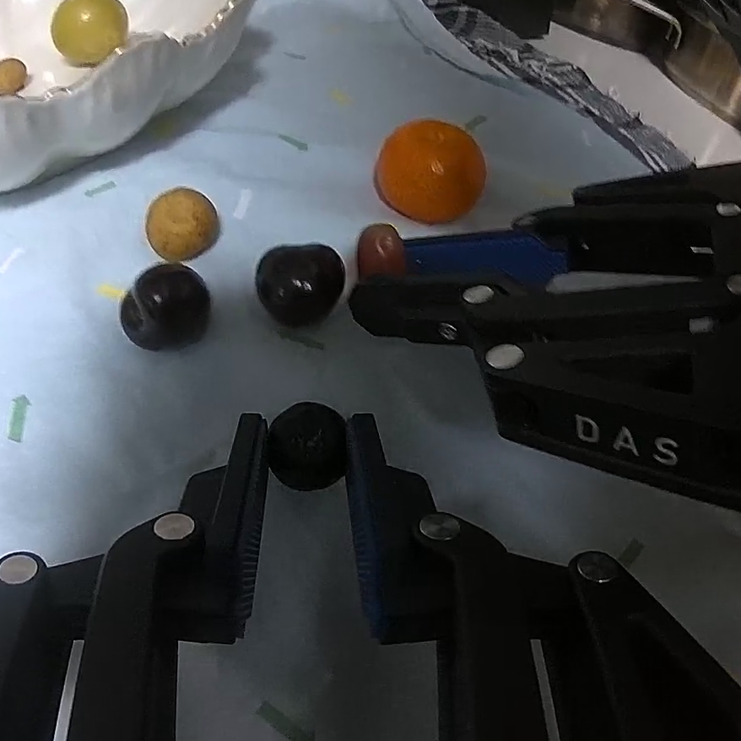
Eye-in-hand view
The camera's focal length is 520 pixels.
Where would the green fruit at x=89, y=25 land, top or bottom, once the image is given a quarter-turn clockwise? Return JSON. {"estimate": "top"}
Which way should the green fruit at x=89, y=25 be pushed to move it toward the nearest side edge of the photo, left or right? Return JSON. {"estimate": "left"}
